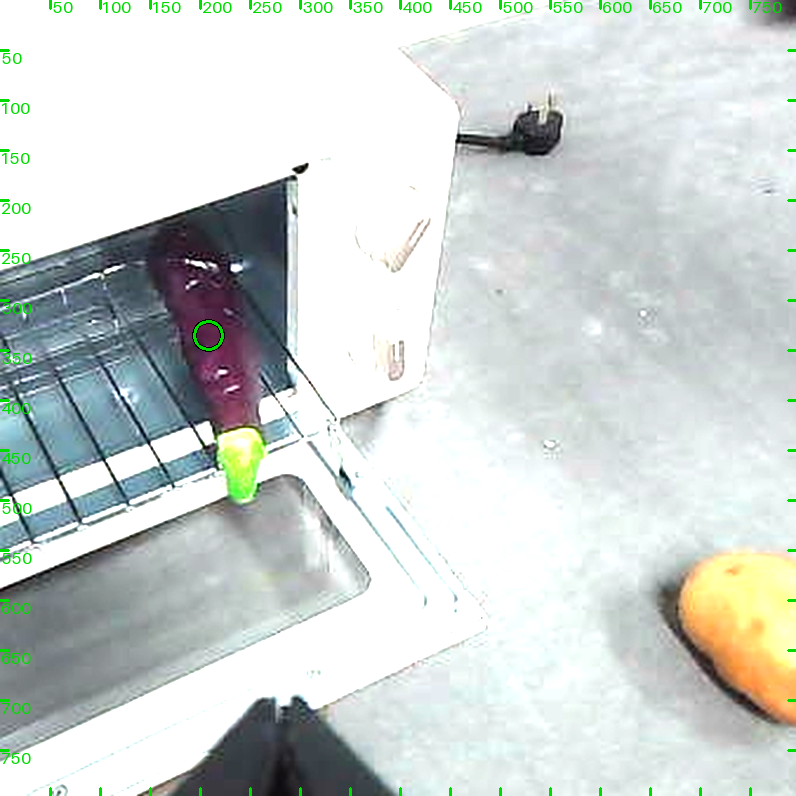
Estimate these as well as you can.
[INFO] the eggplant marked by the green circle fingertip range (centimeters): 41
